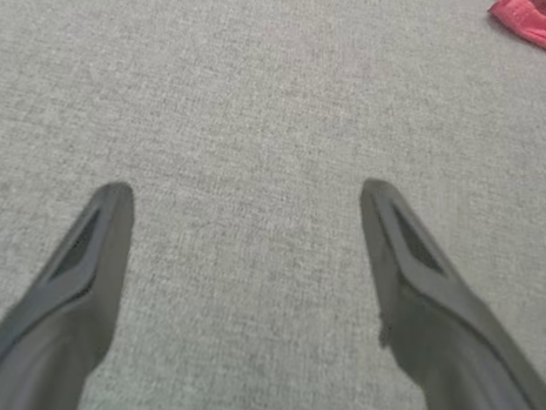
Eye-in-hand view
<question>depth of point x=459, y=114
I need it in cm. Round it. Tell me briefly.</question>
<answer>Approximately 23 cm.</answer>
<question>Depth estimate for point x=311, y=85, please. I need it in cm. Round it. Answer in a sentence.</question>
<answer>The depth is 22 cm.</answer>
<question>What's the camera depth reading for point x=208, y=152 (cm)? Round it. Answer in a sentence.</question>
<answer>That's 18 cm.</answer>
<question>How far away from the viewer does point x=469, y=189 sit (cm)? Round it. Tell me briefly.</question>
<answer>20 cm from the camera.</answer>
<question>please estimate depth for point x=155, y=274
I need it in cm. Round it. Tell me briefly.</question>
<answer>Somewhere near 15 cm.</answer>
